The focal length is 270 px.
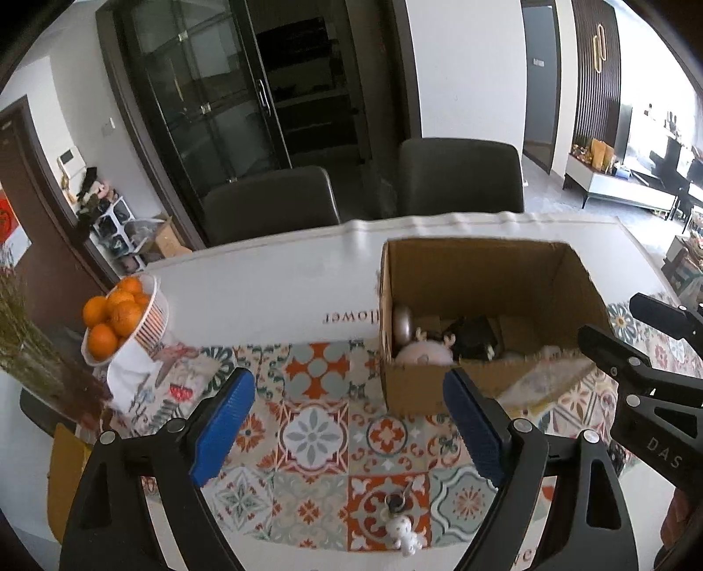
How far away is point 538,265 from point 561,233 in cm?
33.9

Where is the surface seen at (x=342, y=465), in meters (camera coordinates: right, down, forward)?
(-0.007, 0.198, 0.276)

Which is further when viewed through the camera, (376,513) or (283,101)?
(283,101)

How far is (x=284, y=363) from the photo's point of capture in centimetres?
38.3

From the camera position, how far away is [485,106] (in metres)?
0.953

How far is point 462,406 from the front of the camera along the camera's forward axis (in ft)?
0.291

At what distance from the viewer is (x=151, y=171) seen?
1.163 meters

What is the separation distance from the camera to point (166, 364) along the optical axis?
0.331m

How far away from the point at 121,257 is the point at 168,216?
18.26 inches

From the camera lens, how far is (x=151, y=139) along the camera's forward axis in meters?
1.072

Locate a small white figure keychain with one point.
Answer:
(402, 529)

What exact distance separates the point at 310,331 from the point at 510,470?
37.5 centimetres

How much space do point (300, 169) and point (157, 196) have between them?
1354 millimetres

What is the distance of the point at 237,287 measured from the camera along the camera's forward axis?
20.15 inches

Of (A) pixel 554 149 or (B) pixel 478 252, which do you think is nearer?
(B) pixel 478 252

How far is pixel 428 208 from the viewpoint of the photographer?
0.696m

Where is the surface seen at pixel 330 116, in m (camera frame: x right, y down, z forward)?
(-0.205, -2.092, 2.584)

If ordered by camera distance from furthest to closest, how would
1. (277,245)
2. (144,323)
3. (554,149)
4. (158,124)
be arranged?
(554,149), (158,124), (277,245), (144,323)

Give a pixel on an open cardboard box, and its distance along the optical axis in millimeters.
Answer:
(483, 281), 307 millimeters

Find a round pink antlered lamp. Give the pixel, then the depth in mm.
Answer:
(424, 352), 288 mm
